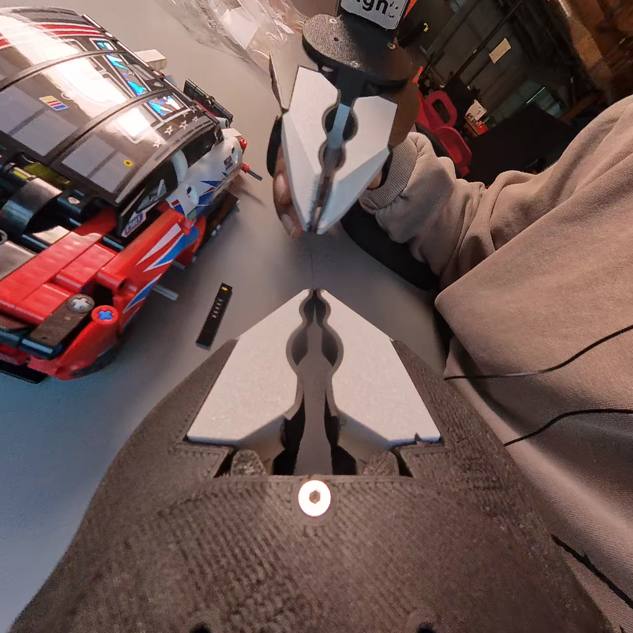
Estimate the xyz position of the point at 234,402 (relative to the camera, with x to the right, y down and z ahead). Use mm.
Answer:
(-23, 24, 73)

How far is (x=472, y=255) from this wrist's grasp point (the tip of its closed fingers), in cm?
28.6

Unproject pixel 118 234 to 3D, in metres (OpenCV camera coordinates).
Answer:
(-0.080, -0.033, 0.107)

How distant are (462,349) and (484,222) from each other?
16.4 cm

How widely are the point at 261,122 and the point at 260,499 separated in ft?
1.30

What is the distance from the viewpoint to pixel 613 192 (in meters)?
0.22

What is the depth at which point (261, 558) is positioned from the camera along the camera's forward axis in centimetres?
4.3

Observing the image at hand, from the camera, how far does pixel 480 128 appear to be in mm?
4045

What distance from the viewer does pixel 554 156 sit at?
4.367ft

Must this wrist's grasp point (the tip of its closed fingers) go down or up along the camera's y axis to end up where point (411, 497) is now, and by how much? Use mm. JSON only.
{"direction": "down", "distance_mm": 49}

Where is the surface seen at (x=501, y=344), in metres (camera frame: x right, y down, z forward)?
(0.172, 0.026, 0.247)

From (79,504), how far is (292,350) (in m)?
0.10

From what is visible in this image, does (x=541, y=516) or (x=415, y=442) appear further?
(x=541, y=516)

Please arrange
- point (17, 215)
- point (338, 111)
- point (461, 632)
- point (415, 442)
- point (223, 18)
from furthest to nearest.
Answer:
point (223, 18)
point (338, 111)
point (17, 215)
point (415, 442)
point (461, 632)

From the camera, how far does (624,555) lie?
0.525 ft

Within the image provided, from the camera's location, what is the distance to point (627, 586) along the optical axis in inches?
6.11

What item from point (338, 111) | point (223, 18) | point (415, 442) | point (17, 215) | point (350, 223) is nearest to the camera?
point (415, 442)

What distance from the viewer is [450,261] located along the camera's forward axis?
14.70 inches

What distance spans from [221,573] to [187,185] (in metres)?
0.17

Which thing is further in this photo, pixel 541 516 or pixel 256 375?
pixel 541 516

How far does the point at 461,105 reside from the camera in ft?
12.69

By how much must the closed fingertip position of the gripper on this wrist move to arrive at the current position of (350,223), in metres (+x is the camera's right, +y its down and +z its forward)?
(0.041, -0.099, 0.172)

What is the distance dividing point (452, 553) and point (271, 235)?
23.8 cm

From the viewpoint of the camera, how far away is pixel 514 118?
3.738 feet

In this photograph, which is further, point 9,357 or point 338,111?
point 338,111

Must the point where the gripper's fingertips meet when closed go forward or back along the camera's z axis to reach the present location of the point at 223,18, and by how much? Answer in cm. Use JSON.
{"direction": "forward", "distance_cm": 20.2}
